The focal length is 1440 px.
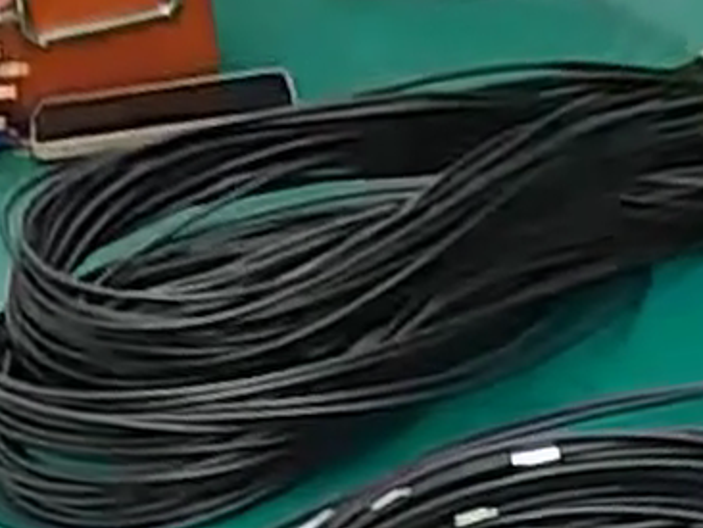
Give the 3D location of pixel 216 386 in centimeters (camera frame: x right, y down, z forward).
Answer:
(-5.4, 4.9, 57.6)

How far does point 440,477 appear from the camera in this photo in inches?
20.87

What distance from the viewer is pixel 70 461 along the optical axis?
578mm

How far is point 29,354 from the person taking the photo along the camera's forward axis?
632 millimetres

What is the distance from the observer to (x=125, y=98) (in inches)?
37.41

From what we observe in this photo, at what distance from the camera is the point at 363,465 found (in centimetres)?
60.0

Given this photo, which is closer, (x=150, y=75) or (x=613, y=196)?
(x=613, y=196)

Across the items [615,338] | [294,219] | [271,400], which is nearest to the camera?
[271,400]

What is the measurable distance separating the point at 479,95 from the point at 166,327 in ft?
0.771

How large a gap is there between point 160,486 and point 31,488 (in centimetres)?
5.7

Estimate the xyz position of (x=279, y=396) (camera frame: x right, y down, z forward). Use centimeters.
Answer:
(-2.9, 5.3, 57.2)

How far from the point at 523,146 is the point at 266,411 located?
0.198 m

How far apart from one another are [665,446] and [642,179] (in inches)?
8.21

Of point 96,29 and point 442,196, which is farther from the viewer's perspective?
point 96,29

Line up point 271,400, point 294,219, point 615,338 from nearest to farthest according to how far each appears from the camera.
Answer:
point 271,400 < point 615,338 < point 294,219

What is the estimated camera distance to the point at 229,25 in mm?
1267

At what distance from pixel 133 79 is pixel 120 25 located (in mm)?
40

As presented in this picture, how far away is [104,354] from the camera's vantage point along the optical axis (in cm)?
60.5

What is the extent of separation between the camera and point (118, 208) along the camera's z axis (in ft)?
2.352

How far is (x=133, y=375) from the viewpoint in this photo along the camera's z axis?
1.971ft

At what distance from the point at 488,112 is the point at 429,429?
0.182 meters

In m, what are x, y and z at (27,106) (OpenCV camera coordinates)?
(-0.208, -0.100, 0.934)
